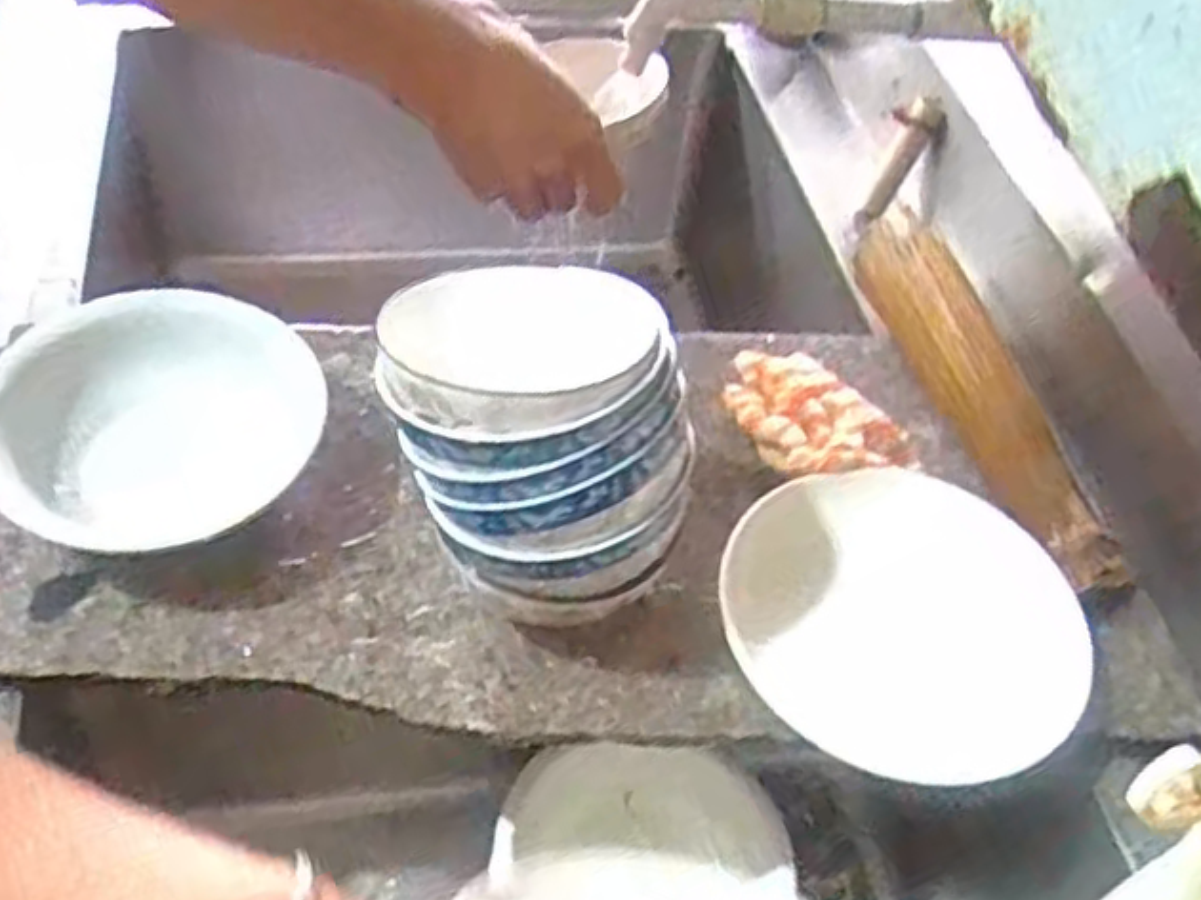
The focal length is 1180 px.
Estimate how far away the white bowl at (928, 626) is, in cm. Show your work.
Edges: (724, 631), (1091, 634)
Actual span ≈ 17.7 cm
Apparent span = √((1091 - 724)² + (634 - 631)²) = 367 px
Depth = focal length · actual span / apparent span = 1180 · 17.7 / 367 = 56.9 cm
